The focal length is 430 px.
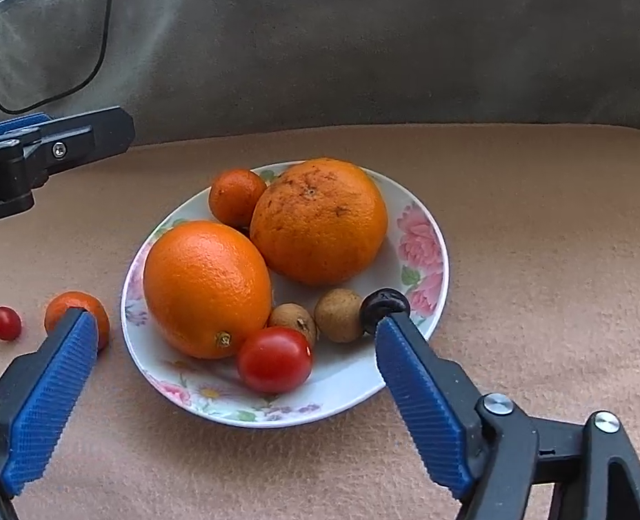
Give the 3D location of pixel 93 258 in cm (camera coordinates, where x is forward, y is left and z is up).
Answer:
(28.6, 16.8, -0.3)

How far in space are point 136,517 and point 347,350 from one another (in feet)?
0.431

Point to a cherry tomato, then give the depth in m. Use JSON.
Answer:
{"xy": [5, 323], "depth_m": 0.232}

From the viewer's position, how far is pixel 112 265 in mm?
279

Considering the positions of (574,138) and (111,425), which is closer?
(111,425)

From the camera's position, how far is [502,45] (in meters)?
0.257

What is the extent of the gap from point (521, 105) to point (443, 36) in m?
0.088

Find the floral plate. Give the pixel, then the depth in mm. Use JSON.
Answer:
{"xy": [427, 244], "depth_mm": 225}

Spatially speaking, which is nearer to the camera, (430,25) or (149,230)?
(430,25)

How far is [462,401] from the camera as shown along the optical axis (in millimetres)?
84

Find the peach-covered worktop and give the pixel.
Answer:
(598, 319)

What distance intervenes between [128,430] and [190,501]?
5.4 centimetres

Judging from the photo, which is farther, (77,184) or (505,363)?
(77,184)

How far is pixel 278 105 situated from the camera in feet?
1.016

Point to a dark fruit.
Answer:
(384, 307)

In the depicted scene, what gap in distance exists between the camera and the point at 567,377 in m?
0.185

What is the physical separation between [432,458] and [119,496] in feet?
0.537

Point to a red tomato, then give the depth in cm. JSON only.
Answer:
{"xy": [276, 359], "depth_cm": 17.8}

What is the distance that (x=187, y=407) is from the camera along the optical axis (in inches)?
6.82

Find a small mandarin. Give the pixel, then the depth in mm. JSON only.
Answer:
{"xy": [236, 197], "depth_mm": 244}

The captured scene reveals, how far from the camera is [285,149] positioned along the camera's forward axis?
1.068ft

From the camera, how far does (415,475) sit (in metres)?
0.169

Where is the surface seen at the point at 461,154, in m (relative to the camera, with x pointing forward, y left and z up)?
(0.296, -0.107, 0.074)
